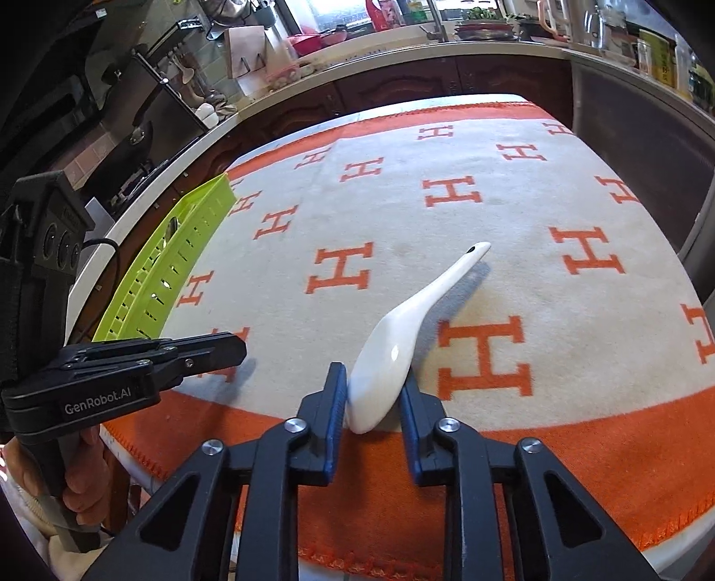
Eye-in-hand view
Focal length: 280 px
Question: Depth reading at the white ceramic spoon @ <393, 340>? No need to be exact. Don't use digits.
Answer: Eleven centimetres.

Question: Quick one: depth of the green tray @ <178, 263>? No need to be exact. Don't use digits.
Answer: Twenty-six centimetres.

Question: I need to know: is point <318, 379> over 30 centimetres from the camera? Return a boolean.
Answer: False

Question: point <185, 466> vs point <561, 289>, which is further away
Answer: Point <561, 289>.

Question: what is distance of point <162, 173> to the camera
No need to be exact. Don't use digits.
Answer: Forty-five centimetres.

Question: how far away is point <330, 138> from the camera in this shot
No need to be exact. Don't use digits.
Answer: Thirty-eight centimetres.

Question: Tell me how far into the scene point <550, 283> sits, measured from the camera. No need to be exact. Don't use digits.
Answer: Thirteen centimetres.

